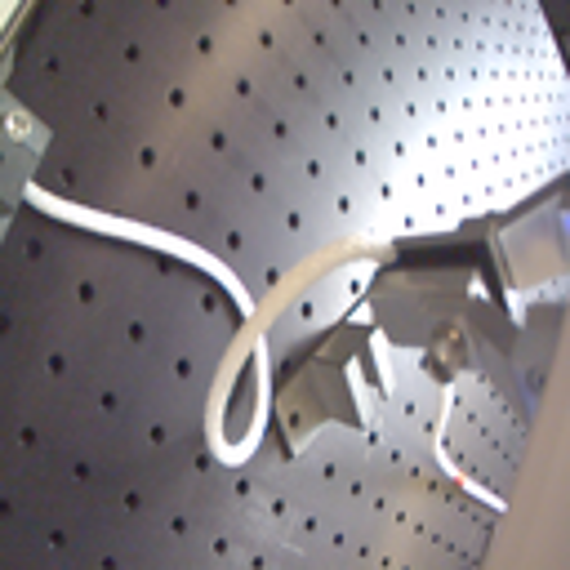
How much distance separates the camera from the spot at pixel (x=86, y=180)? 6.6 inches
Say whether the spot at pixel (x=278, y=113) sits closer to the lens than the spot at pixel (x=91, y=100) does. No
How far is the spot at pixel (x=73, y=28) from where the picture was taken? 6.4 inches
Looking at this photo, what's the depth of the spot at pixel (x=438, y=131)? 11.6 inches
For the spot at pixel (x=287, y=122) and the spot at pixel (x=86, y=42), whose distance to the camera is larger? The spot at pixel (x=287, y=122)
Please give distance of the spot at pixel (x=73, y=28) from the spot at pixel (x=86, y=180). 1.8 inches
How far off is the spot at pixel (x=86, y=42) from the spot at pixel (x=91, y=100)? 0.7 inches
